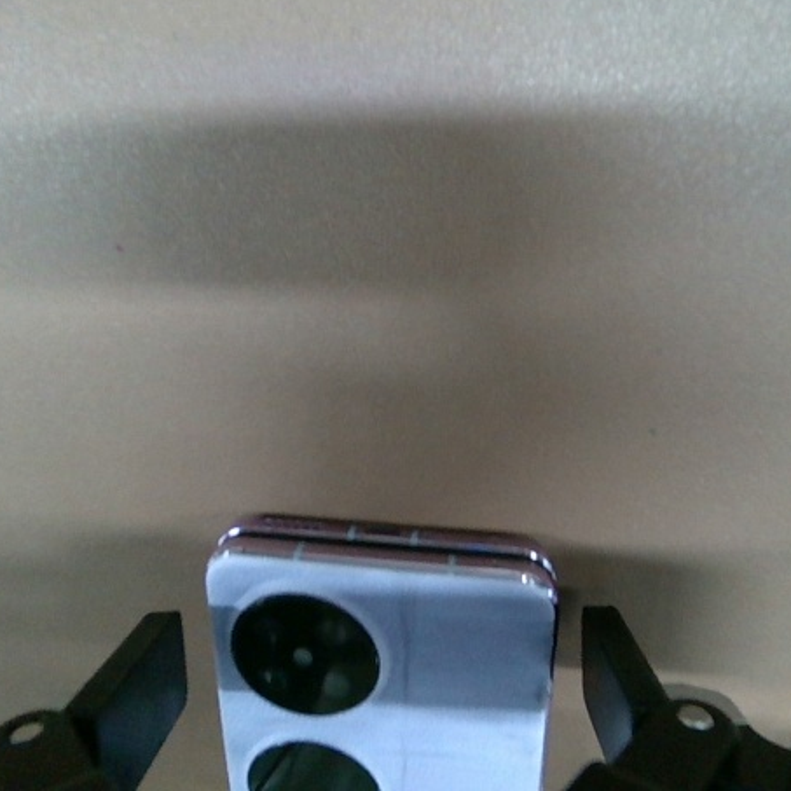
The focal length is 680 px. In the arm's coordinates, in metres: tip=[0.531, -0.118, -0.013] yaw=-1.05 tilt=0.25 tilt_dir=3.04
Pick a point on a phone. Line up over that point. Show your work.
Phone: pixel (383, 650)
Going straight down, the gripper lands at: (384, 620)
Offset right in the picture ≈ 0.006 m
Offset up in the picture ≈ 0.014 m (as if seen from straight overhead; perspective puts the point's pixel below the landing spot)
Picture right, in the arm's axes = (cos(yaw), sin(yaw)) = (cos(-1.05), sin(-1.05)) = (0.498, -0.867)
Picture up, in the arm's axes = (-sin(yaw), cos(yaw)) = (0.867, 0.498)
Move = offset right × picture right + offset up × picture up = 0.006 × (0.498, -0.867) + 0.014 × (0.867, 0.498) = (0.015, 0.002) m
Target = tip + move = (0.531, -0.118) + (0.015, 0.002) = (0.546, -0.116) m
Distance to move = √(0.015² + 0.002²) = 0.015 m
Lined up before moving (within 0.02 m)? 0.015 < 0.02, so yes
